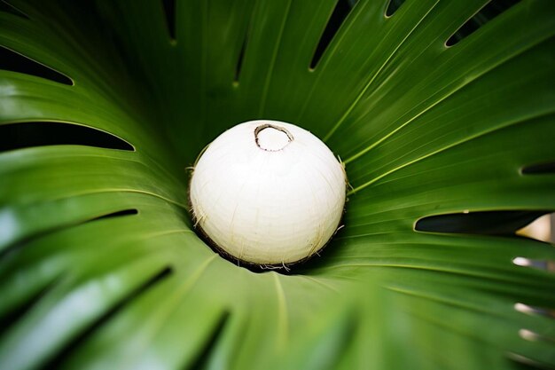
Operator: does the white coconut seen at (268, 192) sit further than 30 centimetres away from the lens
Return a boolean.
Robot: True
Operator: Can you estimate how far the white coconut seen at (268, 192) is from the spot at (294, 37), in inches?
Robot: ~6.7 inches
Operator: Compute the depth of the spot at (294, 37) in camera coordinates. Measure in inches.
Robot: 22.4 inches.
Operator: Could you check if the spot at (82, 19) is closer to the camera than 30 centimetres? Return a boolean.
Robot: False
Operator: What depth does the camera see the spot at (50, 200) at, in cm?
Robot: 36.9 centimetres or so.
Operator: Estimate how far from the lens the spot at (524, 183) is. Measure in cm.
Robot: Around 45.6 centimetres.
